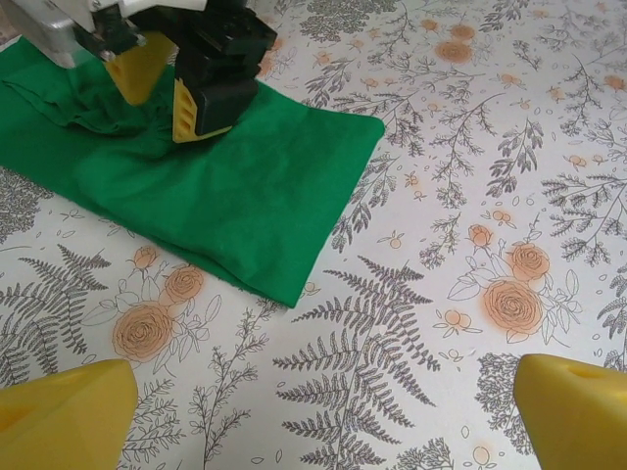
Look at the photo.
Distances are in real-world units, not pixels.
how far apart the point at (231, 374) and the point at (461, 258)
0.180 meters
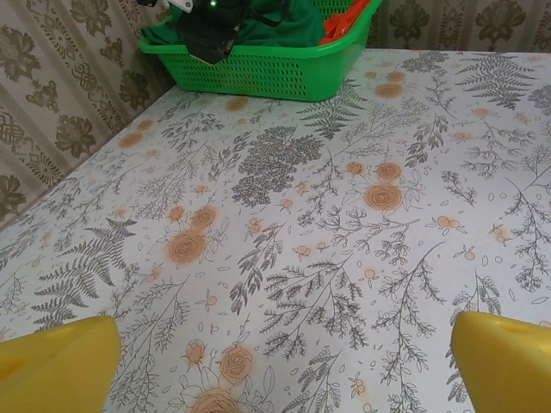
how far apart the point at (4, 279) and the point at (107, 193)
0.150 meters
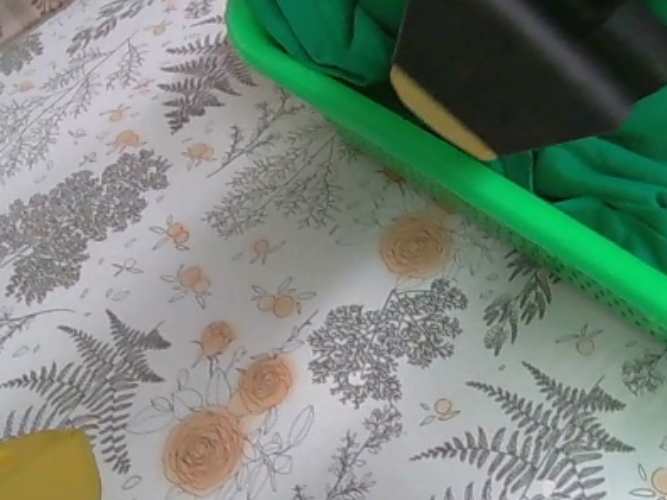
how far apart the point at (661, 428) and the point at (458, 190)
0.140 meters
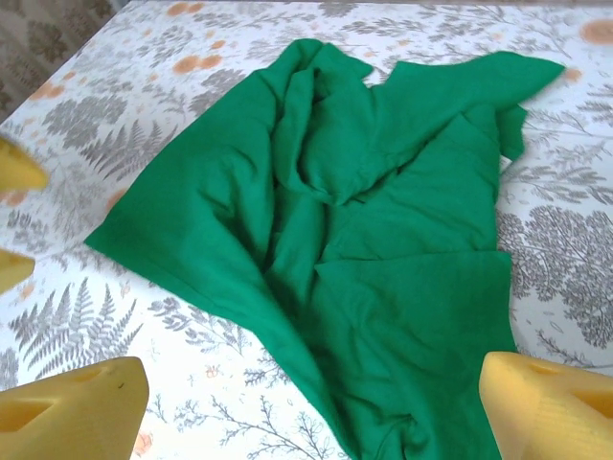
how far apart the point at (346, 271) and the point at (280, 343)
0.072 meters
